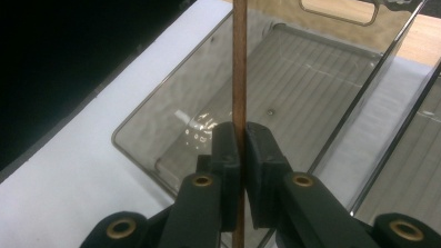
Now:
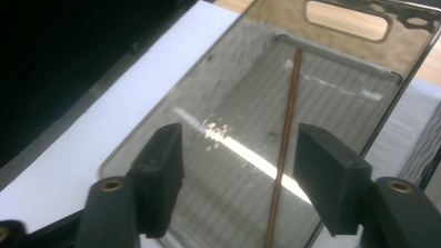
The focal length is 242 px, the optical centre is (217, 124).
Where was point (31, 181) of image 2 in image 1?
[44, 159]
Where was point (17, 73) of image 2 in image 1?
[24, 72]
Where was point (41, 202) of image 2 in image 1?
[54, 177]
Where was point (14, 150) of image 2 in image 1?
[20, 148]
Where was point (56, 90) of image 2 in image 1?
[61, 90]
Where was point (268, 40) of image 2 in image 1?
[266, 28]
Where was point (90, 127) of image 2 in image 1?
[100, 109]
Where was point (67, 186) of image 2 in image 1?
[78, 162]
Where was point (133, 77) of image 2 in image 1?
[141, 64]
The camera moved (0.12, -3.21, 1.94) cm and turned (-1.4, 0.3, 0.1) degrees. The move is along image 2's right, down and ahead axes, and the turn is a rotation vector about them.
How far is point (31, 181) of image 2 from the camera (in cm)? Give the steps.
Same point in image 1: (44, 159)
Lens distortion: small
Without the rotation = (44, 159) rotated by (1.4, -0.3, -0.1) degrees = (43, 153)
Parallax in y = 153 - 181 = -28 px
Pixels from centre = 153 - 124 = 29 px
Depth = (focal length * move down - pixels from centre * move ahead) / parallax = (242 * (-3.21) - 29 * 1.94) / (-28) = (-776.82 - 56.26) / (-28) = -833.08 / (-28) = 29.8 cm
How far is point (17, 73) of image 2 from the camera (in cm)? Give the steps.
Same point in image 1: (24, 72)
Lens distortion: small
Without the rotation = (24, 72) rotated by (1.4, -0.3, -0.1) degrees = (21, 66)
Parallax in y = 66 - 73 = -7 px, too small to triangulate
Depth by eye ≈ 92.9 cm
